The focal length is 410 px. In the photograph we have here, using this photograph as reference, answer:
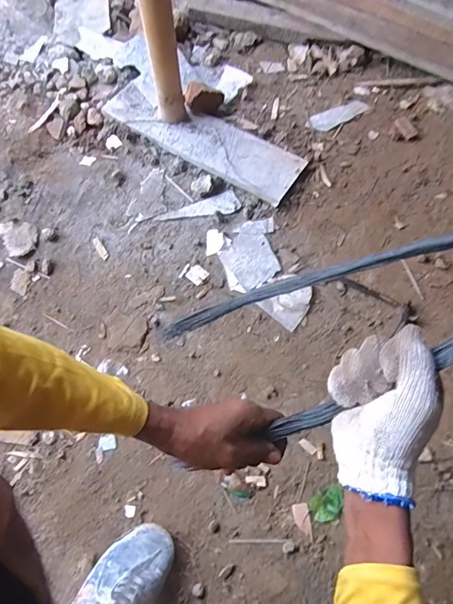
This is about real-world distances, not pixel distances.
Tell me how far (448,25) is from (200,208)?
0.854 m

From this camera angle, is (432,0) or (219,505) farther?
(432,0)

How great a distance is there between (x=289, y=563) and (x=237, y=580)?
0.089 m

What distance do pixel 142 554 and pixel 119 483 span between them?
129 millimetres

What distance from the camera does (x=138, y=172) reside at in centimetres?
105.5

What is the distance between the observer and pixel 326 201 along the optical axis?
102.1 centimetres

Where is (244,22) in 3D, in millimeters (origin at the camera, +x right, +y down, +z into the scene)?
(57, -883, 1291)

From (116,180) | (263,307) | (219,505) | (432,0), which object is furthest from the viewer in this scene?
(432,0)

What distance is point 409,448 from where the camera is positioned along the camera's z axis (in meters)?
0.317

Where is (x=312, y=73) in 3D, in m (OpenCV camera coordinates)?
(0.258, -0.689, 1.232)

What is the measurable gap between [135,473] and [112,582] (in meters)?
0.170

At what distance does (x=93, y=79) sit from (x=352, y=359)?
1.143m

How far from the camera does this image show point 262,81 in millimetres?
1212

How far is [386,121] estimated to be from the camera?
114.8 centimetres

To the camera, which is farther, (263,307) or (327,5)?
(327,5)

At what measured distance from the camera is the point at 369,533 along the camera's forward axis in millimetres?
320

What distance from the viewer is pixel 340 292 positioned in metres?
0.905

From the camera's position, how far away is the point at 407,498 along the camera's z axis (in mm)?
314

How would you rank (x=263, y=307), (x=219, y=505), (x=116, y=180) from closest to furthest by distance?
(x=219, y=505) < (x=263, y=307) < (x=116, y=180)

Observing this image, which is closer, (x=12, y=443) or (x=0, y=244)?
(x=12, y=443)

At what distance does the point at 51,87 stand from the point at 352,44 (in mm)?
890

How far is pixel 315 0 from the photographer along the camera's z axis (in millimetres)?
1219

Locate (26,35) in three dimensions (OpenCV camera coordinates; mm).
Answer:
(-608, -812, 1247)
